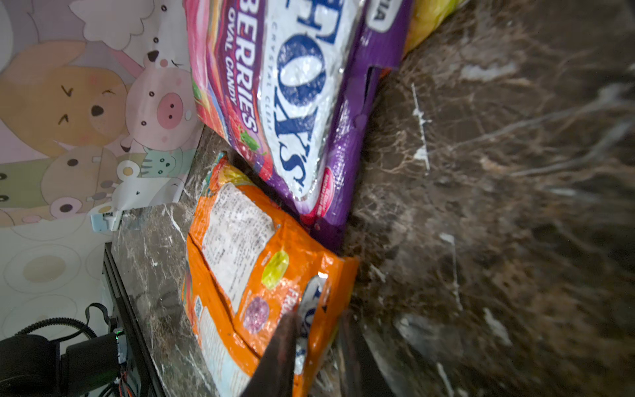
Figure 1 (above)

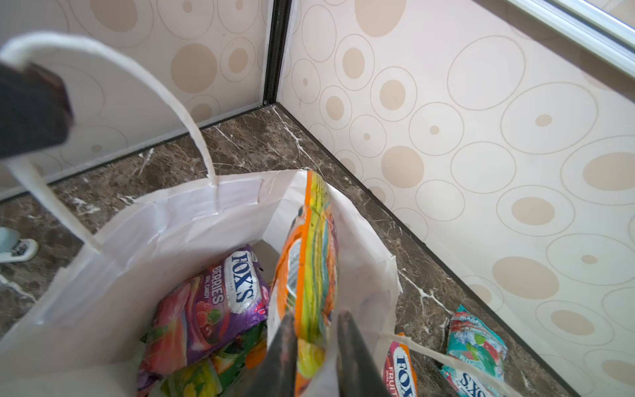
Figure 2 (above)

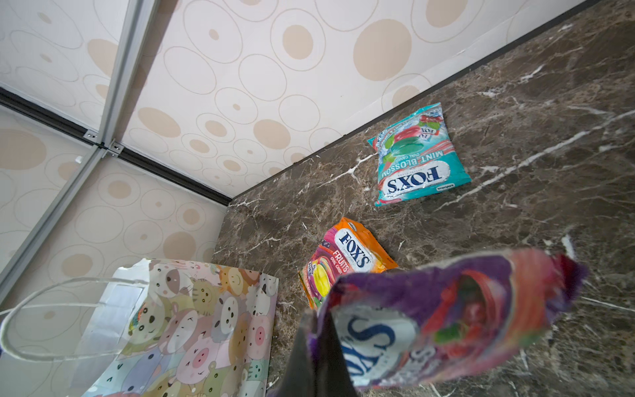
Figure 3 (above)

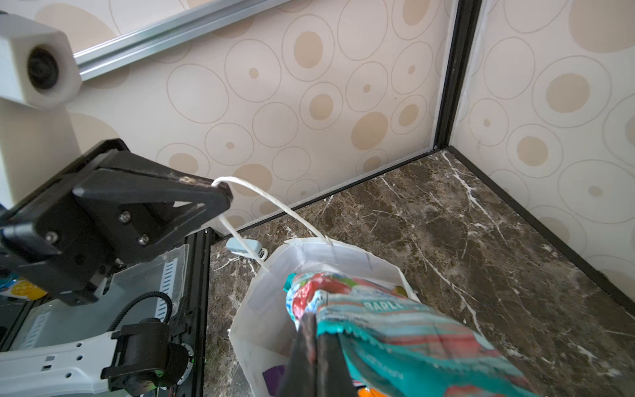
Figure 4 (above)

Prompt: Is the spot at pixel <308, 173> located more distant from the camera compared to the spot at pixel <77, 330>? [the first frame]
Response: No

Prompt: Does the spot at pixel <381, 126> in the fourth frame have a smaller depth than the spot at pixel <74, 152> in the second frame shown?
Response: No

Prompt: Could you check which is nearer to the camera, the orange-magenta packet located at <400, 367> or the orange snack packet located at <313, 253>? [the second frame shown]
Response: orange snack packet

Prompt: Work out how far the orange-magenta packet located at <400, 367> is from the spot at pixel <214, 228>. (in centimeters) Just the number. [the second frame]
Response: 38

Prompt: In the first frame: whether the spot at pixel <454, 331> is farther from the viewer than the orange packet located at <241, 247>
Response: No

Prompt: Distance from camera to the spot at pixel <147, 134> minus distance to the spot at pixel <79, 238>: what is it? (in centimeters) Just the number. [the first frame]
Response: -33

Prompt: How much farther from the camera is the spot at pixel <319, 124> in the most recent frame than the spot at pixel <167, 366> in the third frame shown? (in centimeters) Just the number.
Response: 26

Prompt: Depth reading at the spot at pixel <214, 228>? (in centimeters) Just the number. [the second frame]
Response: 22

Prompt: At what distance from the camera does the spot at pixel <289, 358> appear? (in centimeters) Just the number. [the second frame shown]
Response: 7

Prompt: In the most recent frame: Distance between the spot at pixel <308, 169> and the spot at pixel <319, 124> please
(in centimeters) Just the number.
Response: 13

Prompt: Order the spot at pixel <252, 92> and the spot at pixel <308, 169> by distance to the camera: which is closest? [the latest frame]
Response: spot at pixel <252, 92>

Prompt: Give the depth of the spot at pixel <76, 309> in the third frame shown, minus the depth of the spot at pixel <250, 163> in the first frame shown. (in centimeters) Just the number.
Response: 44

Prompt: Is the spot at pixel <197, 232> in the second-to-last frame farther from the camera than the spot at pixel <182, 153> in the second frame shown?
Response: Yes

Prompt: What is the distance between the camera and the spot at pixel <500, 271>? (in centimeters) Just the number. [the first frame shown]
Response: 7

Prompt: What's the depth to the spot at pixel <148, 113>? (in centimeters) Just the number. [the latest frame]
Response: 42

